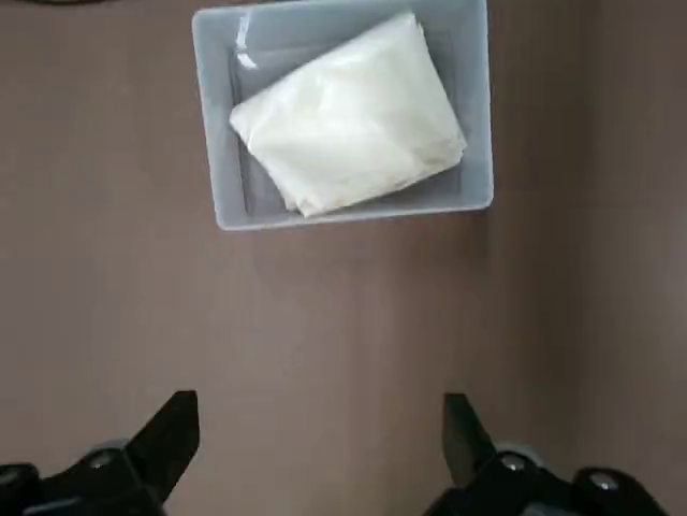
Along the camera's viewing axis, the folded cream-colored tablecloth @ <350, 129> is 20.7in out.
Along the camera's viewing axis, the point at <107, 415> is 24.6in out.
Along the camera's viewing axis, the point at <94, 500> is 3.2in out.
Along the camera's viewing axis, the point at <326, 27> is 21.0in out.
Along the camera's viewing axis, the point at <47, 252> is 23.2in out.
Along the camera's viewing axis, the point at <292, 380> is 24.4in out.
